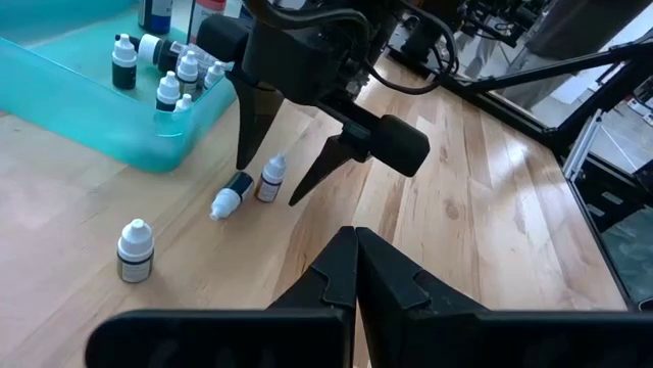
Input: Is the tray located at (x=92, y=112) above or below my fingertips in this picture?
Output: Above
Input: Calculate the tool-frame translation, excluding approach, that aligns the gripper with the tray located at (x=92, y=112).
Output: Left: 17.7 cm, then up: 2.6 cm
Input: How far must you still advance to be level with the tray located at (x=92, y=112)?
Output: 13.6 cm
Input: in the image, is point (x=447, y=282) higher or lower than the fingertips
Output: Lower
